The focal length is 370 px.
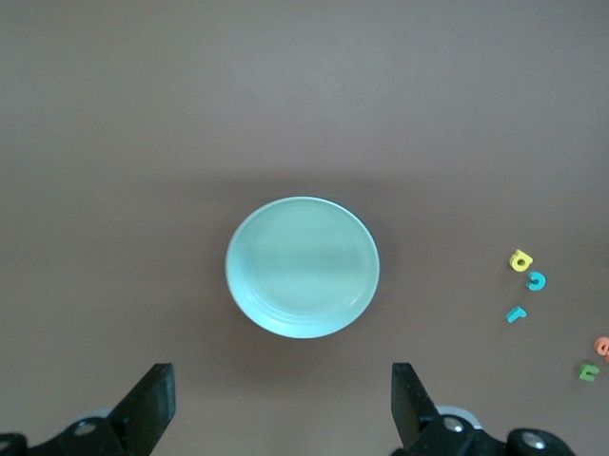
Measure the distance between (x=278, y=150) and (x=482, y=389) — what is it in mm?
469

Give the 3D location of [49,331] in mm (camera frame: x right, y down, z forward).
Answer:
(-373, 143, 528)

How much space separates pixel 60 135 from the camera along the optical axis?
17.86 inches

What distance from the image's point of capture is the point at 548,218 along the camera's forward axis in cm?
48.5

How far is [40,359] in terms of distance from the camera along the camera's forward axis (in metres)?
0.541

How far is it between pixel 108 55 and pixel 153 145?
0.112 m

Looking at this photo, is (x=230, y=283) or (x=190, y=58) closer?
(x=190, y=58)

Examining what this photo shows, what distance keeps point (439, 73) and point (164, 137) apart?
0.342 m

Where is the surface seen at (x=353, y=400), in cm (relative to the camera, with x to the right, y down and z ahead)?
(7.1, 25.9, 56.4)

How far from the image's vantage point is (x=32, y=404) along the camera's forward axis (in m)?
0.561

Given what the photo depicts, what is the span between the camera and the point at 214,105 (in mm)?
445

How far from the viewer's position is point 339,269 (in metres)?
0.499

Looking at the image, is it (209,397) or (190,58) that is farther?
(209,397)

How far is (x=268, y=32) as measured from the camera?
423 millimetres

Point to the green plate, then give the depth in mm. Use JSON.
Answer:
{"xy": [303, 267], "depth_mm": 499}

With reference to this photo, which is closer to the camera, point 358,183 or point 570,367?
point 358,183

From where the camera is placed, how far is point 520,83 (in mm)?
438

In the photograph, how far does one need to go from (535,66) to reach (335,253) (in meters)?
0.329
